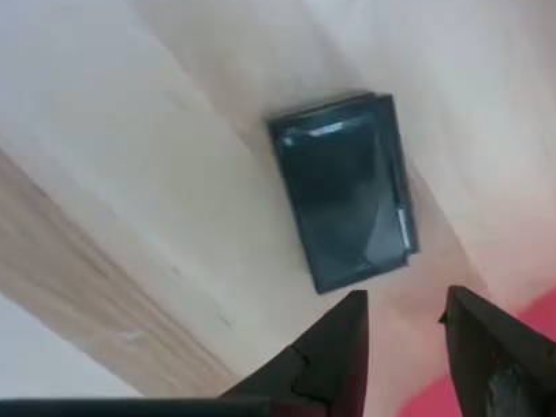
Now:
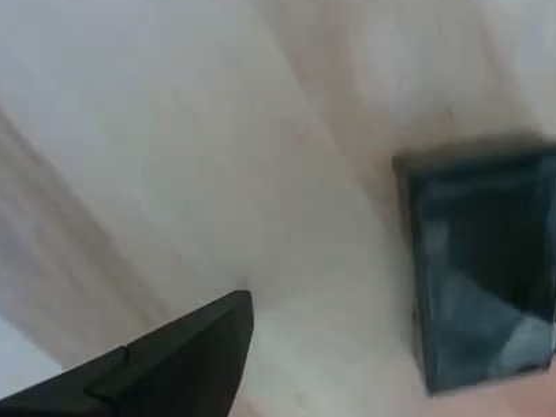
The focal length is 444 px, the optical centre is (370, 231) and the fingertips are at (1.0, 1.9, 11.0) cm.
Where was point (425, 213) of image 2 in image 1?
[287, 154]
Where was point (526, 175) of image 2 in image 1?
[350, 116]
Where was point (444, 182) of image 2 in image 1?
[297, 129]
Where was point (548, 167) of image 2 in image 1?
[368, 109]
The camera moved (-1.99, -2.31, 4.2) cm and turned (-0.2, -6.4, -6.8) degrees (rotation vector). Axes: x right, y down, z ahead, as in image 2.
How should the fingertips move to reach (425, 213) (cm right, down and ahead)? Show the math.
Match in image 1: (287, 154)
Lens distortion: small
Without the rotation = (287, 154) rotated by (0.2, 6.4, 6.8) degrees = (347, 147)
Parallax in x = 347 − 425 = -78 px
Pixels from centre = 347 − 370 = -23 px
Depth = (focal length × move right − pixels from centre × move ahead) / parallax = (444 × (-1.99) − (-23) × 4.2) / (-78) = (-883.56 − (-96.6)) / (-78) = -786.96 / (-78) = 10.1 cm
Right of the camera = (x − centre x) × depth / focal length = (425 − 370) × 10.1 / 444 = 1.3 cm
Down from the camera = (y − centre y) × depth / focal length = (213 − 231) × 10.1 / 444 = -0.4 cm
From the fingertips = (right, down, depth) − fingertips = (1.3, -0.4, 10.1) − (1.0, 1.9, 11.0) = (0.3, -2.3, -0.9) cm
Would closing now pinch that exact spot? no
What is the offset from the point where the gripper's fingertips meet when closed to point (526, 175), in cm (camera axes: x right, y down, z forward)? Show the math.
Match in image 1: (350, 116)
Lens distortion: small
Without the rotation = (350, 116) rotated by (0.2, 6.4, 6.8) degrees = (413, 115)
Parallax in x = 413 − 526 = -113 px
Pixels from centre = 413 − 370 = 43 px
Depth = (focal length × move right − pixels from centre × move ahead) / parallax = (444 × (-1.99) − 43 × 4.2) / (-113) = (-883.56 − 180.6) / (-113) = -1064.16 / (-113) = 9.4 cm
Right of the camera = (x − centre x) × depth / focal length = (526 − 370) × 9.4 / 444 = 3.3 cm
Down from the camera = (y − centre y) × depth / focal length = (175 − 231) × 9.4 / 444 = -1.2 cm
From the fingertips = (right, down, depth) − fingertips = (3.3, -1.2, 9.4) − (1.0, 1.9, 11.0) = (2.3, -3.1, -1.6) cm
Would closing now pinch that exact spot? no
